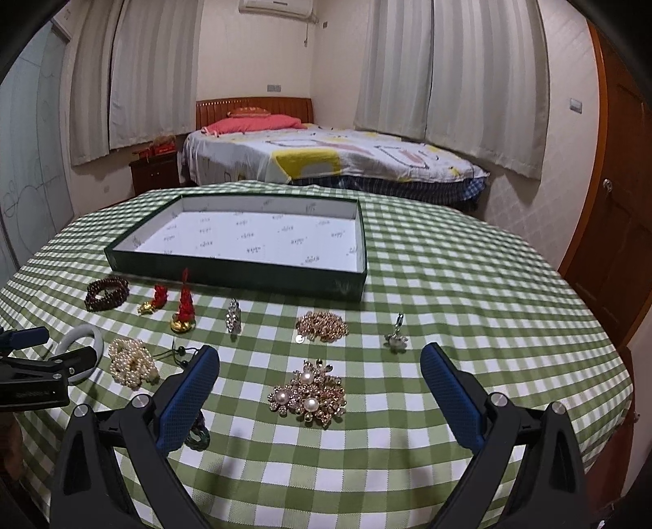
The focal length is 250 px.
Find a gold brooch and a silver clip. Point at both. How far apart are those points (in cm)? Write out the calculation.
Gold brooch: pixel (322, 326), depth ≈ 20.7 cm
Silver clip: pixel (233, 318), depth ≈ 20.0 cm
Gap in the image plane ≈ 7.5 cm
Depth gap = 20.7 - 20.0 = 0.7 cm
Distance = sqrt(gap in the image plane^2 + depth gap^2) = sqrt(7.5^2 + 0.7^2) = 7.5 cm
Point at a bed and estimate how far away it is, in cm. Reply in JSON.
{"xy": [326, 163], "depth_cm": 68.6}
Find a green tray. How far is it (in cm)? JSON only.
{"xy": [245, 271], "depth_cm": 23.0}
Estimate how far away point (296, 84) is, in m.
2.298
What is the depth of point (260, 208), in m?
0.407
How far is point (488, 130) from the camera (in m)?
1.076
